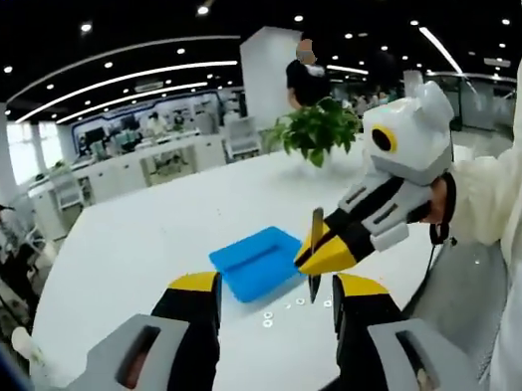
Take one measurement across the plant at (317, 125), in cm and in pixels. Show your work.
Actual size ≈ 25.0 cm
Edge pixels: (302, 154), (331, 99)
Size in the image = √((331 − 302)² + (154 − 99)²) = 62 px
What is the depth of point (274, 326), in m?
0.27
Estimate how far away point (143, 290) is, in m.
0.33
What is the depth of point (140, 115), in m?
4.62
